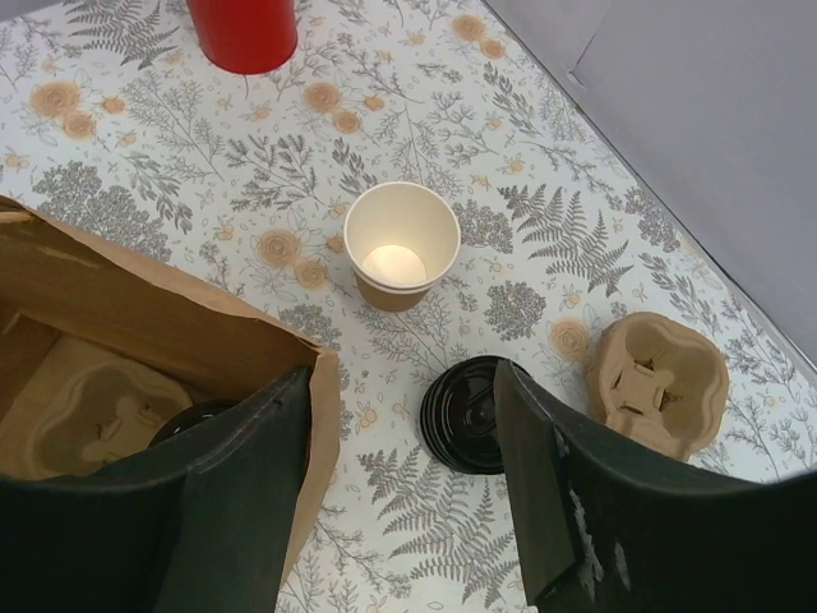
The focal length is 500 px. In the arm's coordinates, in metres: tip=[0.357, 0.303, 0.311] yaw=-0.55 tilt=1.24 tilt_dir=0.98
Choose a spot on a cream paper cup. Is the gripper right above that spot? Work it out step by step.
Cream paper cup: at (401, 229)
Going straight down, the gripper lands at: (370, 460)
Gap right in the picture: about 0.020 m
Gap up in the picture: about 0.189 m
Picture right, in the arm's axes = (cos(yaw), sin(yaw)) = (cos(-0.55), sin(-0.55)) = (0.853, -0.523)
Picture up, in the arm's axes = (-sin(yaw), cos(yaw)) = (0.523, 0.853)
Move = gap right * picture right + gap up * picture up = 0.020 * (0.853, -0.523) + 0.189 * (0.523, 0.853) = (0.116, 0.151) m
Goal = tip + move = (0.357, 0.303) + (0.116, 0.151) = (0.473, 0.454) m
Distance to move = sqrt(0.116^2 + 0.151^2) = 0.190 m
Lined up (within 0.02 m)? 0.190 >= 0.02, so no
